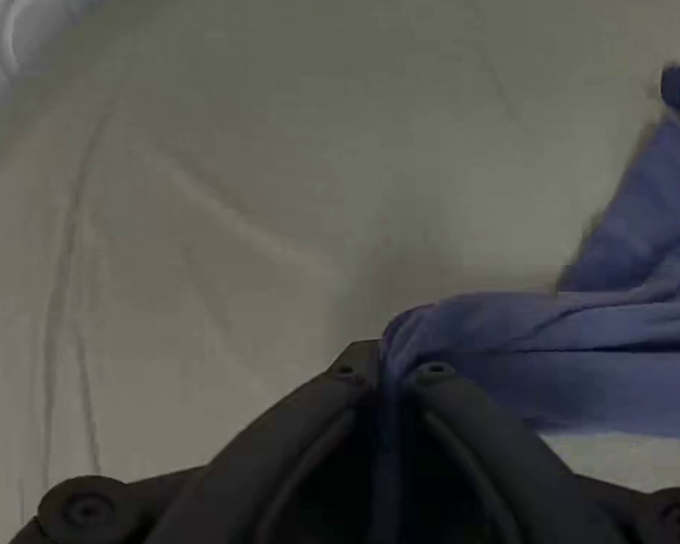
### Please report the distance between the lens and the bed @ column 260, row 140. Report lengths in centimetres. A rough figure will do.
35cm

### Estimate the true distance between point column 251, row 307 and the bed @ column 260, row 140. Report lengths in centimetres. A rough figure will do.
16cm

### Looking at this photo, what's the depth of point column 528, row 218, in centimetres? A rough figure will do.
27cm

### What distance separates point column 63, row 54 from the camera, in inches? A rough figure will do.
22in

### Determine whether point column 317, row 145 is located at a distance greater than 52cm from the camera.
no

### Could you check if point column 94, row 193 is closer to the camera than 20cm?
no

